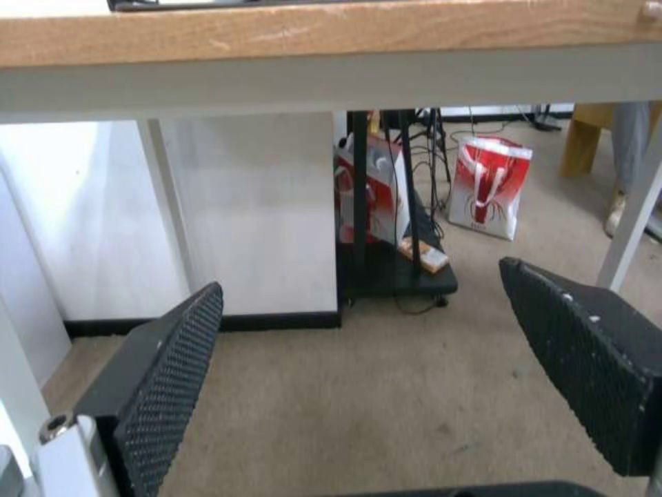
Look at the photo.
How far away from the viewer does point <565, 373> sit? 8.7 cm
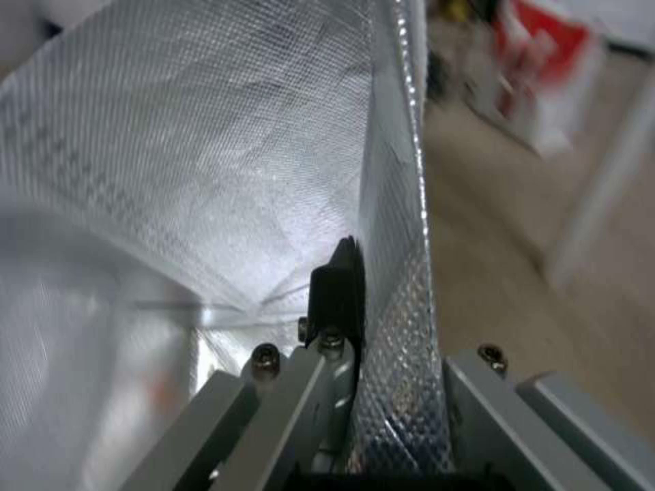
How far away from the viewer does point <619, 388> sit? 52.7 cm
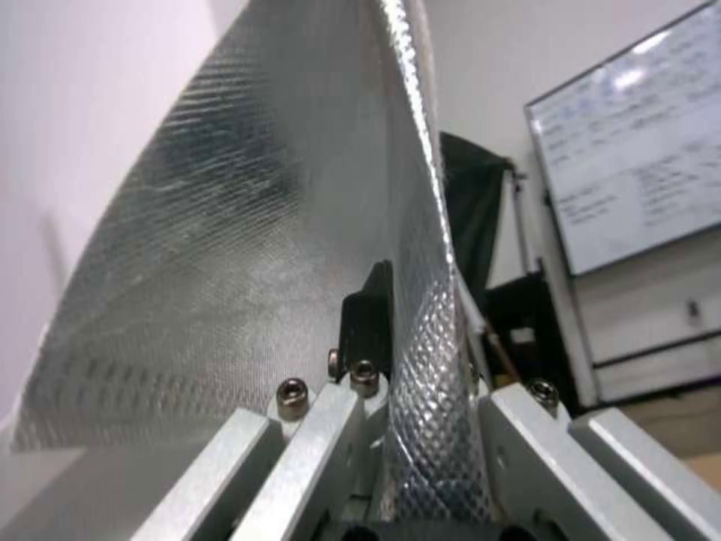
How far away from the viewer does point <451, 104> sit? 253.5 cm
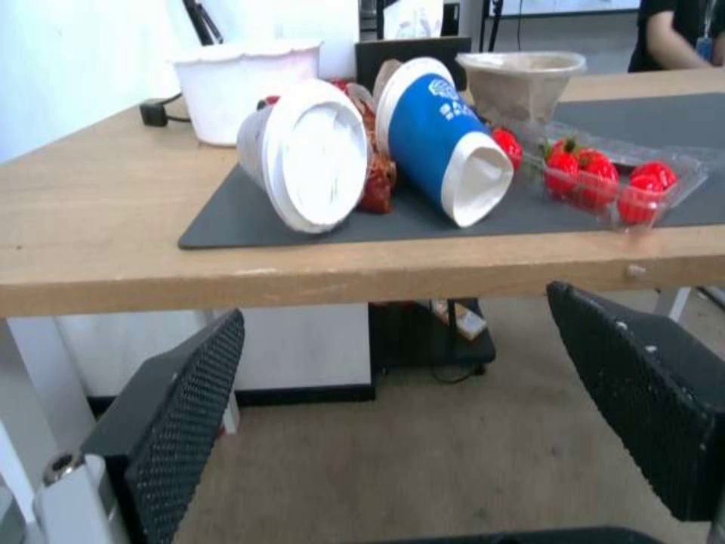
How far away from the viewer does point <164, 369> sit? 8.5 cm
